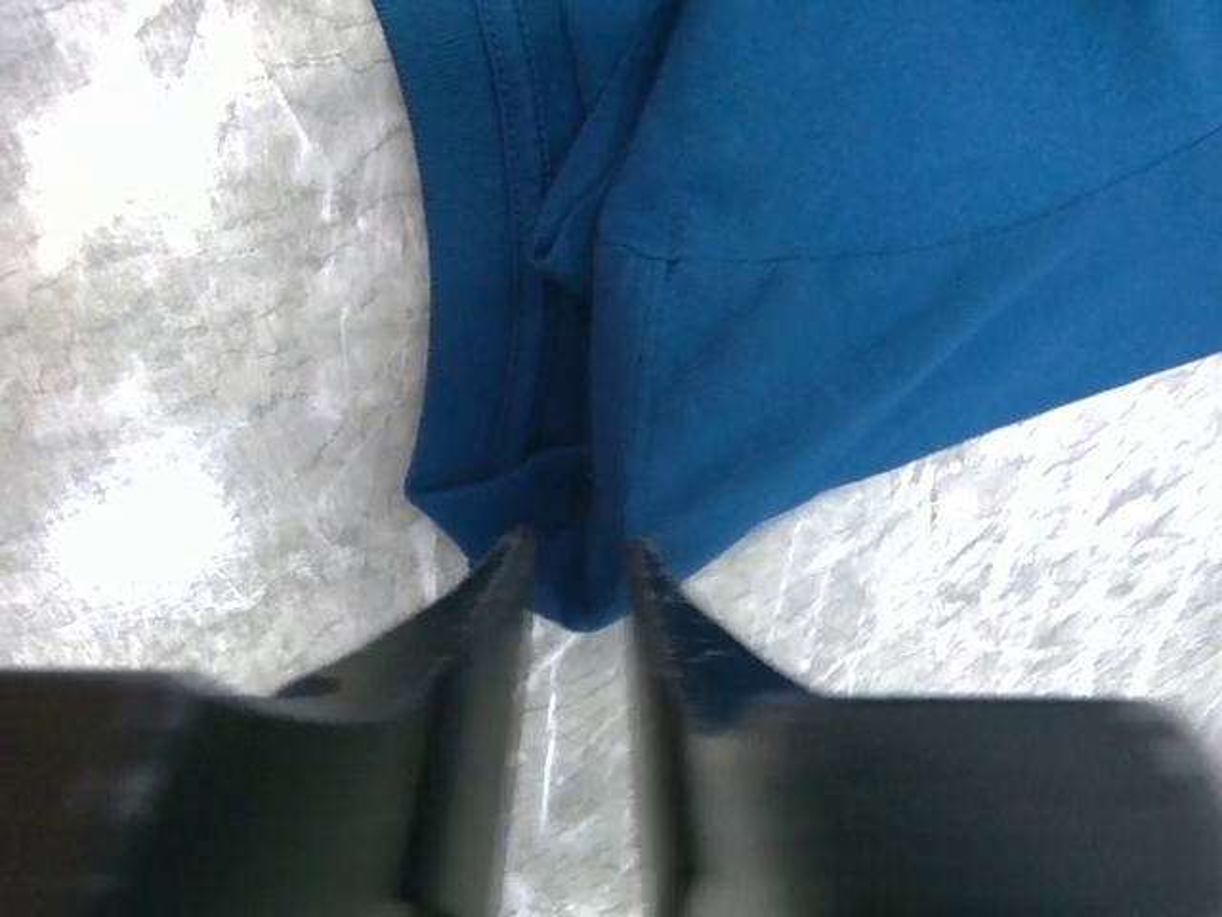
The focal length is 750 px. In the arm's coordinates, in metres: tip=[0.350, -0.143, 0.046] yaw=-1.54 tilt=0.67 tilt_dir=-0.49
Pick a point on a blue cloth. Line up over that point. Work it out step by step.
Blue cloth: at (766, 249)
Going straight down, the gripper lands at: (545, 510)
Error right in the picture ≈ 0.051 m
Error up in the picture ≈ 0.057 m
Picture right, in the arm's axes = (cos(yaw), sin(yaw)) = (cos(-1.54), sin(-1.54)) = (0.031, -1.000)
Picture up, in the arm's axes = (-sin(yaw), cos(yaw)) = (1.000, 0.031)
Move = error right × picture right + error up × picture up = 0.051 × (0.031, -1.000) + 0.057 × (1.000, 0.031) = (0.059, -0.049) m
Target = tip + move = (0.350, -0.143) + (0.059, -0.049) = (0.409, -0.192) m
Length of the move = √(0.059² + (-0.049)²) = 0.077 m
Lined up before the move (within 0.02 m)? 0.077 ≥ 0.02, so no
